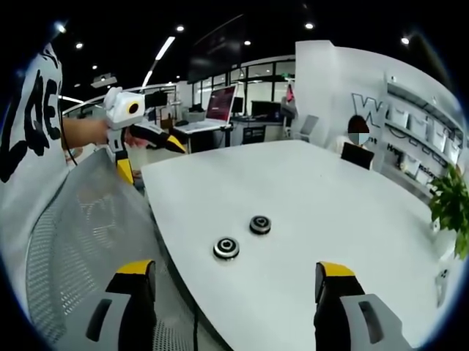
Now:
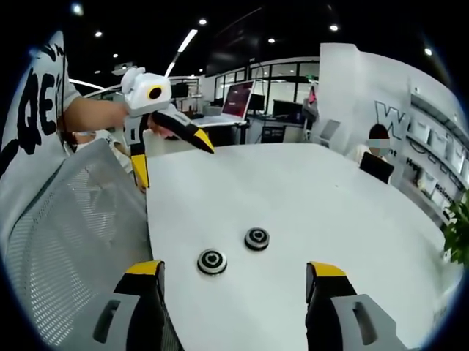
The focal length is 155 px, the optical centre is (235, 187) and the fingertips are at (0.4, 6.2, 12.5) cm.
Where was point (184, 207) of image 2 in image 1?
[187, 205]
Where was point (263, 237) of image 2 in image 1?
[265, 222]
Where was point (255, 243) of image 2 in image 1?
[259, 228]
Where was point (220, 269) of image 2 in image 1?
[234, 253]
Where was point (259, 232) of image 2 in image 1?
[261, 219]
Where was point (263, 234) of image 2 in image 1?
[265, 220]
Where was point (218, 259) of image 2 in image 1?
[231, 245]
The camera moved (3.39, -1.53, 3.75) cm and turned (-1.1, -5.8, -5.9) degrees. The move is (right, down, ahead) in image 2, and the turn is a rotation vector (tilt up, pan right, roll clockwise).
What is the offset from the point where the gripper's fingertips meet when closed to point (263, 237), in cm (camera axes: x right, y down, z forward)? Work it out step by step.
Same point in image 1: (265, 222)
Lens distortion: small
Corrected for the turn = (265, 222) rotated by (1.1, 5.8, 5.9) degrees = (278, 223)
Disparity in x = 278 − 263 = 15 px
Pixels from centre = 278 − 235 = 43 px
Depth = (focal length × move right − pixels from centre × move ahead) / disparity = (155 × 3.39 − 43 × 3.75) / 15 = (525.45 − 161.25) / 15 = 364.2 / 15 = 24.3 cm
Right of the camera ≈ 4.6 cm
Down from the camera ≈ 8.3 cm
Offset = (right, down, depth) − fingertips = (4.6, 8.3, 24.3) − (0.4, 6.2, 12.5) = (4.2, 2.1, 11.8) cm
Between the fingers? no
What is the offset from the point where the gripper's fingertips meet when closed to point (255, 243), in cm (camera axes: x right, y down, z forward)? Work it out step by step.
Same point in image 1: (259, 228)
Lens distortion: small
Corrected for the turn = (259, 228) rotated by (1.1, 5.8, 5.9) degrees = (271, 229)
Disparity in x = 271 − 255 = 16 px
Pixels from centre = 271 − 235 = 36 px
Depth = (focal length × move right − pixels from centre × move ahead) / disparity = (155 × 3.39 − 36 × 3.75) / 16 = (525.45 − 135) / 16 = 390.45 / 16 = 24.4 cm
Right of the camera ≈ 3.3 cm
Down from the camera ≈ 9.3 cm
Offset = (right, down, depth) − fingertips = (3.3, 9.3, 24.4) − (0.4, 6.2, 12.5) = (2.9, 3.1, 11.9) cm
Between the fingers? no
